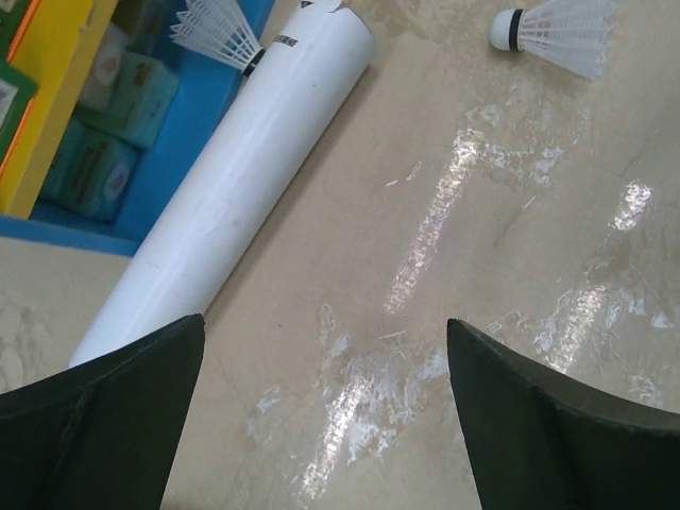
To move the white shuttlecock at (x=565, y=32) to the centre of the picture, should it be slid left or right? left
Seen from the camera, does reaching the white shuttlecock from its left put the hand between the white tube and the white shuttlecock? yes
